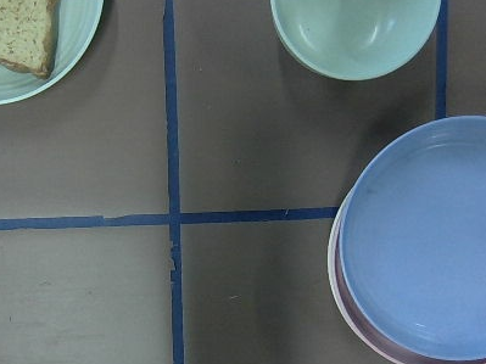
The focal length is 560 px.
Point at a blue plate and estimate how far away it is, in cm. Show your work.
Pixel: (446, 239)
Endpoints: (445, 118), (445, 358)
Span in pixels = 358 − 118 = 240 px
Physical span ≈ 20.8 cm
Depth = focal length × physical span ÷ span in pixels = 560 × 20.8 ÷ 240 = 48.5 cm
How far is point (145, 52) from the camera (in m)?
0.495
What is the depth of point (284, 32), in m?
0.446
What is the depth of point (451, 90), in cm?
50.5
